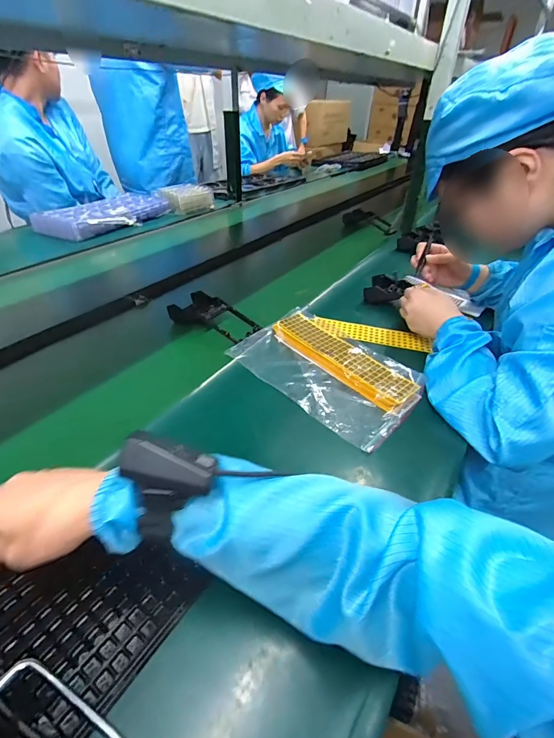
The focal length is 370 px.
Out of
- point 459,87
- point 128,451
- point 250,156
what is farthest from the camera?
point 250,156

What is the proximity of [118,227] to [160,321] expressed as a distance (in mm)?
543

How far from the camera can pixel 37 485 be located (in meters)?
0.292

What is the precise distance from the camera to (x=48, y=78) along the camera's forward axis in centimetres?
127.4

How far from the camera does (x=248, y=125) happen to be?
6.491 feet

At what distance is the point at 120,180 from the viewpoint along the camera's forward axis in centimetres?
180.4

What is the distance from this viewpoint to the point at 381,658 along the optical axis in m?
0.276

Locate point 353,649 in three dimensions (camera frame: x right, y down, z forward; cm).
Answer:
(5.8, 21.3, 27.9)

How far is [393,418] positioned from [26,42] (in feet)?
5.499

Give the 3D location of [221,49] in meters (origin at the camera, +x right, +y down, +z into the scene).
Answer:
(-0.184, -1.061, 1.224)

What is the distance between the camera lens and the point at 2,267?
1.717 meters

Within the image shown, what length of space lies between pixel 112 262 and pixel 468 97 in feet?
3.481

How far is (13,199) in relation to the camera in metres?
1.372

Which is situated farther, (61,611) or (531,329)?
(531,329)

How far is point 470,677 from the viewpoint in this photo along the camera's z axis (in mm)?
189

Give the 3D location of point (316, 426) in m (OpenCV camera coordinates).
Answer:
(0.054, 0.080, 0.510)

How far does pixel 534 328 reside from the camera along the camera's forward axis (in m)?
0.456

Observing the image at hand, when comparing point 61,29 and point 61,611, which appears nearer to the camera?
point 61,611

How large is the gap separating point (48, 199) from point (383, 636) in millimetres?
1566

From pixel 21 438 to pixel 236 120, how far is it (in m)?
1.259

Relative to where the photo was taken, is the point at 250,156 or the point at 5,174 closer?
the point at 5,174

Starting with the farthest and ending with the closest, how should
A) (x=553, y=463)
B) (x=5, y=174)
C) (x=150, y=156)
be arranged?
1. (x=150, y=156)
2. (x=5, y=174)
3. (x=553, y=463)

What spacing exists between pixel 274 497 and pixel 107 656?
7.34 inches
